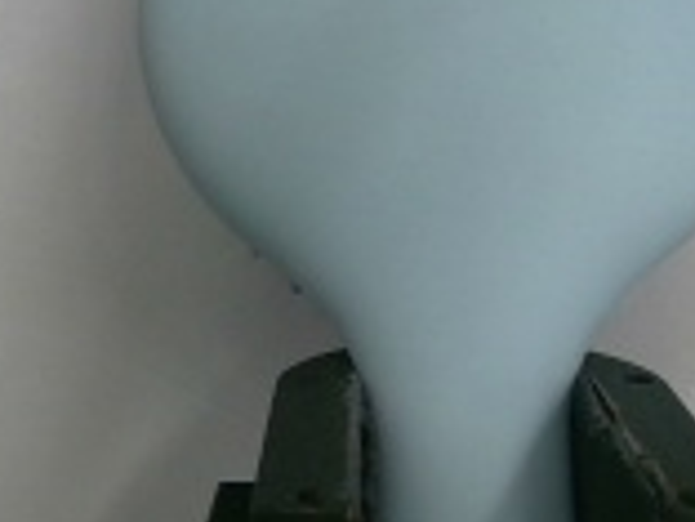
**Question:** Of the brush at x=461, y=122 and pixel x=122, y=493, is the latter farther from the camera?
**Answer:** Yep.

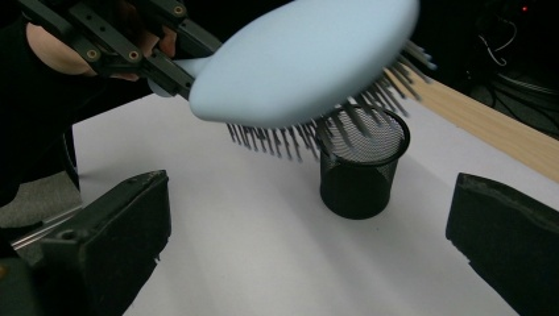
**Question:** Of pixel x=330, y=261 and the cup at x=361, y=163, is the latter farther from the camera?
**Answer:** Nope.

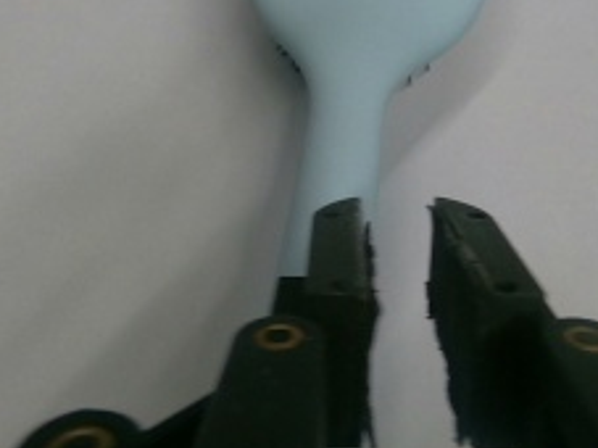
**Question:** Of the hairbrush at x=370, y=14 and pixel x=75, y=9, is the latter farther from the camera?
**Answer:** Yep.

